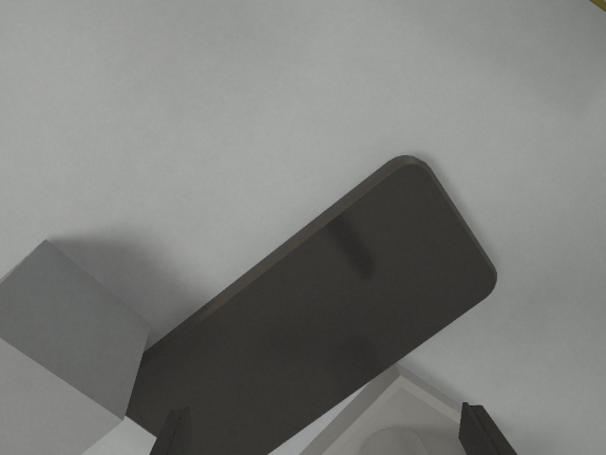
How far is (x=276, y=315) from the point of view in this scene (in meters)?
0.169

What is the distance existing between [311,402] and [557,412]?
13.7 cm

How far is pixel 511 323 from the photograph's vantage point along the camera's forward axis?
20.0 centimetres

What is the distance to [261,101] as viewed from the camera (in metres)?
0.147

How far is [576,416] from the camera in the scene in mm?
231

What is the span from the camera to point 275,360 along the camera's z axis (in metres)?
0.176

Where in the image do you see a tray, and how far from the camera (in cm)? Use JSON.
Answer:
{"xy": [386, 417], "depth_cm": 20.5}

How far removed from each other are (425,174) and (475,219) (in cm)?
3.6

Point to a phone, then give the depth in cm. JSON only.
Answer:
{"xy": [316, 319], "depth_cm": 17.2}

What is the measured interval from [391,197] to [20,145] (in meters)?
0.126

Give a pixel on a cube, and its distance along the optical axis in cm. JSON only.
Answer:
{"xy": [45, 368], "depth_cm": 11.5}

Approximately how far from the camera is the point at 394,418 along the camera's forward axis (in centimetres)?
20.6

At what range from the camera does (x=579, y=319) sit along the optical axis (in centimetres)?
20.5

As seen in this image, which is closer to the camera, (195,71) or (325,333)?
(195,71)

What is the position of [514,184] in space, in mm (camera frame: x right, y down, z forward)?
(85, -17, 174)

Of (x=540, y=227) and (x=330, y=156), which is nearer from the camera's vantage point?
(x=330, y=156)

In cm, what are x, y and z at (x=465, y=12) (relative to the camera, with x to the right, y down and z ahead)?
(5.5, -7.3, 14.7)

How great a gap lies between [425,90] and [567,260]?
0.104 meters

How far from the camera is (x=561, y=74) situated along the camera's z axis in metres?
0.160
